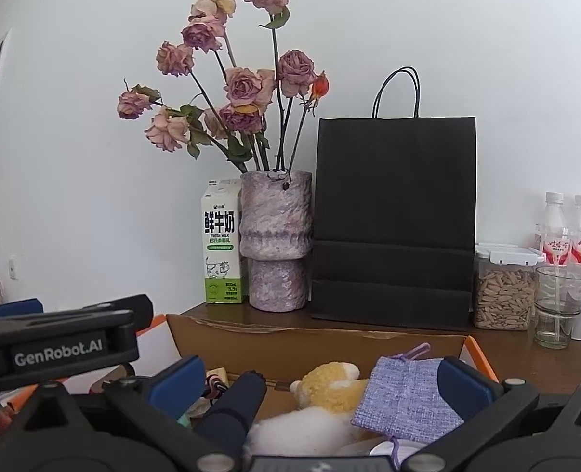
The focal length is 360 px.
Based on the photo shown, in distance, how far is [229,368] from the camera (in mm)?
370

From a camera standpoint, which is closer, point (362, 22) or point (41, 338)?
point (41, 338)

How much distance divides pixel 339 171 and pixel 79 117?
0.86 meters

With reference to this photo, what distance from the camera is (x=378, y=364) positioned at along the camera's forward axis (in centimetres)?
24.3

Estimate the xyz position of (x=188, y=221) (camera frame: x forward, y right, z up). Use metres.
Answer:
(0.798, -0.234, 0.036)

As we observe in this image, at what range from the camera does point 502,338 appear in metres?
0.44

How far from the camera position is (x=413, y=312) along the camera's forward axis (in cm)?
51.8

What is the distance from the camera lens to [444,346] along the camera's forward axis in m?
0.30

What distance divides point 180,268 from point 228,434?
67.0 centimetres

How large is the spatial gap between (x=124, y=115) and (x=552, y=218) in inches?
30.65

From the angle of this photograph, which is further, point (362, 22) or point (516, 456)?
point (362, 22)

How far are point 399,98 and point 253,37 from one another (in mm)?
349

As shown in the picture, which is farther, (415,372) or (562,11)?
(562,11)

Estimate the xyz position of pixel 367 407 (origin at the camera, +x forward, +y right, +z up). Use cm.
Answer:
(19.2, 4.5, -10.2)

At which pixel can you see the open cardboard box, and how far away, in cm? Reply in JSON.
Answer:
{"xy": [322, 347], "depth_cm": 33.8}

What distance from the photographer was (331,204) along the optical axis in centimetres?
56.1

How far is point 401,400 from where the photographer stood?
0.20 metres

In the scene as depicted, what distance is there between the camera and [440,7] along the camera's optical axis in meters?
0.55
